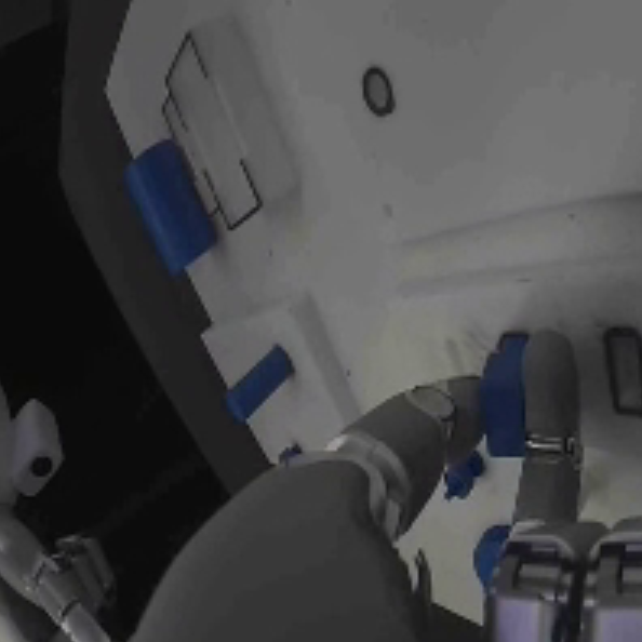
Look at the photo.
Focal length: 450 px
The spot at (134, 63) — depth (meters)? 0.281
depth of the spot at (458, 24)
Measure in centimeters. 10.6
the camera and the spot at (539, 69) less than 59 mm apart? no
